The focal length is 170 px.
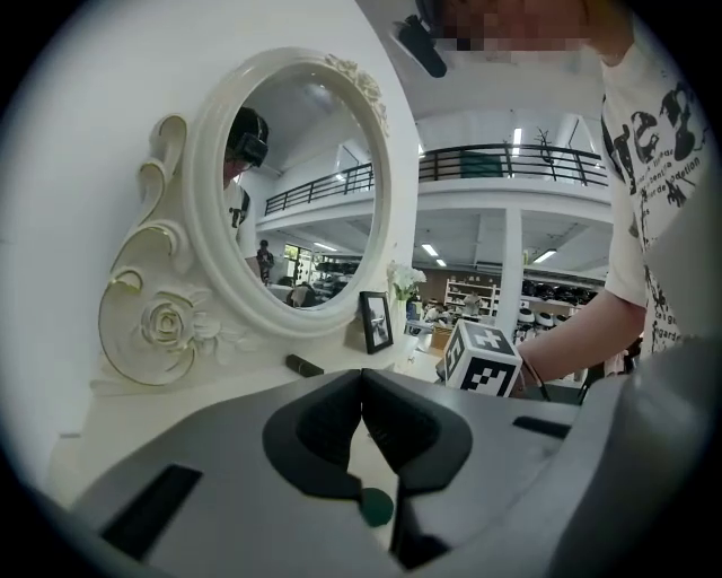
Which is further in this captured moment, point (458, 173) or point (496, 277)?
point (496, 277)

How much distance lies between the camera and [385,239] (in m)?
0.53

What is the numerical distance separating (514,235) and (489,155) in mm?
1670

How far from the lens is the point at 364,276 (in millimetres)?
483

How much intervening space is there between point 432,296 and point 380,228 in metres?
5.41

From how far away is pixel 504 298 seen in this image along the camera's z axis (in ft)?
6.22

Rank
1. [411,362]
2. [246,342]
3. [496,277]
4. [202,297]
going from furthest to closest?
[496,277] → [411,362] → [246,342] → [202,297]

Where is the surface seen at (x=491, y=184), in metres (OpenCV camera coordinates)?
(1.977, -1.556, 1.989)

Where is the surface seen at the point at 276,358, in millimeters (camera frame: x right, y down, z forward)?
(-146, 125, 268)

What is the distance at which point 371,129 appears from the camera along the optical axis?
1.383 ft

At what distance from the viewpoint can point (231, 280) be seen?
184 mm

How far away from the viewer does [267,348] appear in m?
0.25

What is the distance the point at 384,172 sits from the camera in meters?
0.51

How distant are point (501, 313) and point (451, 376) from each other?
253.2cm

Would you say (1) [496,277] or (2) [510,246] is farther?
(1) [496,277]

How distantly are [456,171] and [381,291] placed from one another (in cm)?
334.0

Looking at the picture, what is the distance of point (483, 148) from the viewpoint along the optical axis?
7.242ft
